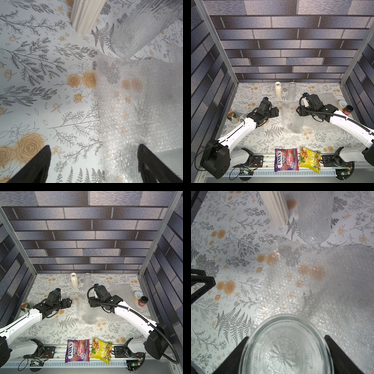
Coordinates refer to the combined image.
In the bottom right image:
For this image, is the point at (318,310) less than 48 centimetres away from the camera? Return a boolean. true
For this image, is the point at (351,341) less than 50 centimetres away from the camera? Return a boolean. true
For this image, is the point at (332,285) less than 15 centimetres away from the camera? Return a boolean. false
